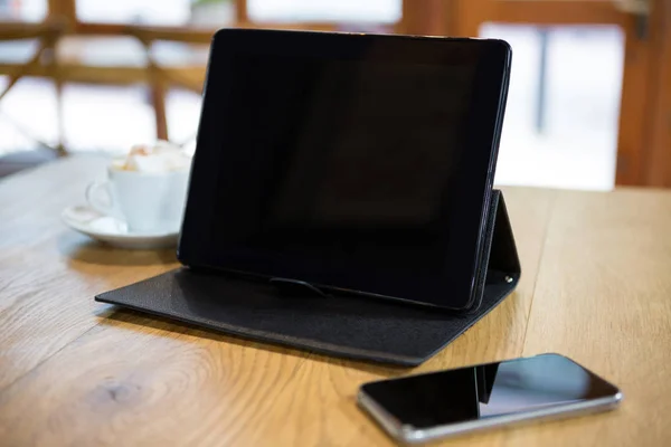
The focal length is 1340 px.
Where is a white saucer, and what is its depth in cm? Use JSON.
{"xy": [113, 230], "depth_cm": 111.8}
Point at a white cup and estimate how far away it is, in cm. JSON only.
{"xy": [142, 199], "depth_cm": 110.4}
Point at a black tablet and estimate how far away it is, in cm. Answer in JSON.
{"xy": [348, 161], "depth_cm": 96.4}
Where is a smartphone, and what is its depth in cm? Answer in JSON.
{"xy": [485, 398], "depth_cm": 79.1}
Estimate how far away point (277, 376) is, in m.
0.842
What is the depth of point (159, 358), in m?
0.870
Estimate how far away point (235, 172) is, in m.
1.011
